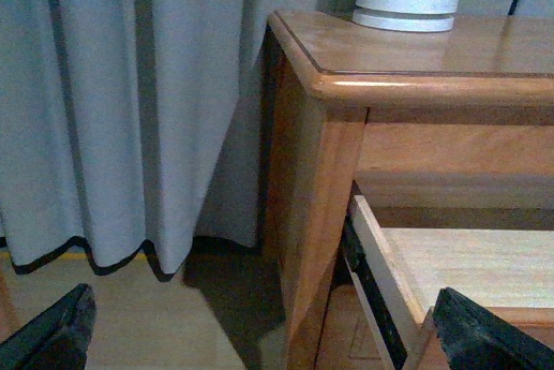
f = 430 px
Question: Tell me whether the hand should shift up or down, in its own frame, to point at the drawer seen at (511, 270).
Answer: down

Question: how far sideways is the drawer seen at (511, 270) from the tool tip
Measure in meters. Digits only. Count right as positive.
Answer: 0.244

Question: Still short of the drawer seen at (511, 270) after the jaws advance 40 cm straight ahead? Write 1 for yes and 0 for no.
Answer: 0

